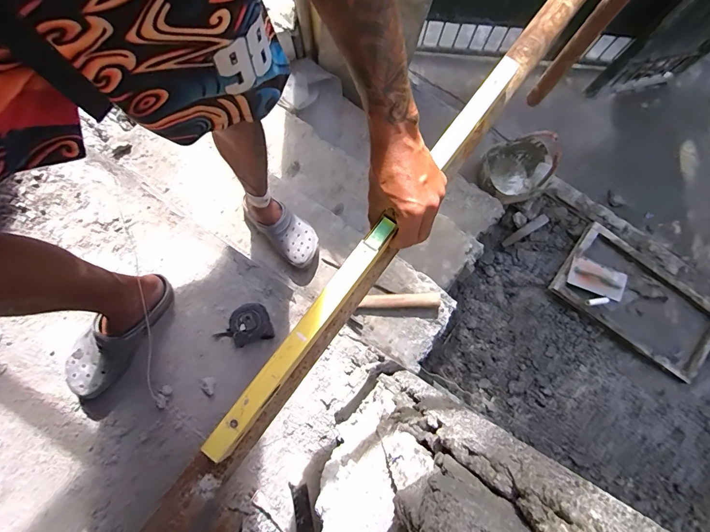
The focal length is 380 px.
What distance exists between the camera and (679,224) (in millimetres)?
1945

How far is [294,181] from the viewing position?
1.423m

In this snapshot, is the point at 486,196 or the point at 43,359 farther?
the point at 486,196

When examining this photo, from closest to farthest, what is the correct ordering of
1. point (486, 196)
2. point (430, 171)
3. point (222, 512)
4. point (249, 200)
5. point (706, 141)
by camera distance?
point (430, 171) < point (222, 512) < point (249, 200) < point (486, 196) < point (706, 141)

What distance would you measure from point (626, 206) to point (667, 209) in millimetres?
211

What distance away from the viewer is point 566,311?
5.857 feet

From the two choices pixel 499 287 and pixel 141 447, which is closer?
pixel 141 447

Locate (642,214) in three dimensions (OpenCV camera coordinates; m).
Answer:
(1.462, -0.263, 1.939)

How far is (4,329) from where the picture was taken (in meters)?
0.815

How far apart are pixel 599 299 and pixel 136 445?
70.91 inches

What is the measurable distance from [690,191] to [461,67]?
1369mm

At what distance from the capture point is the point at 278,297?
856 millimetres

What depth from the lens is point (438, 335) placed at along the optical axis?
1.105 metres

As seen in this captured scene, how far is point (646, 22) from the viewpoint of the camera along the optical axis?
5.690ft

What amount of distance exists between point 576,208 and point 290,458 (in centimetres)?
174.6

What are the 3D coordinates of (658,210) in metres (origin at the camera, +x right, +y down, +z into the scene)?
(1.550, -0.283, 1.944)

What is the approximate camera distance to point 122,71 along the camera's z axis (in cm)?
45.2

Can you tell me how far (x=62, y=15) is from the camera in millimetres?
373

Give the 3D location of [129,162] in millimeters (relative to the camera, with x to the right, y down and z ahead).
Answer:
(-675, -311, 1139)

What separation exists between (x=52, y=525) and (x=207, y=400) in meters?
0.371

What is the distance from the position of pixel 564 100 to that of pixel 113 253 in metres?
2.284

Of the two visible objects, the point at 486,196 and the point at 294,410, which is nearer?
the point at 294,410

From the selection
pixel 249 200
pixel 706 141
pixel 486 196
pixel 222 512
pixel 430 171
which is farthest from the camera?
pixel 706 141
